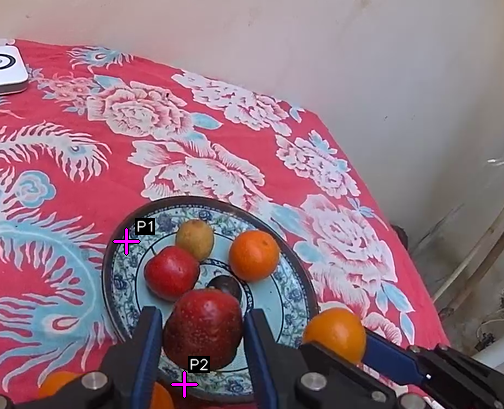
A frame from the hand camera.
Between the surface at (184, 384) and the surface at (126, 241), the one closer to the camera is the surface at (184, 384).
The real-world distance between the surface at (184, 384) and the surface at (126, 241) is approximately 9.5 centimetres.
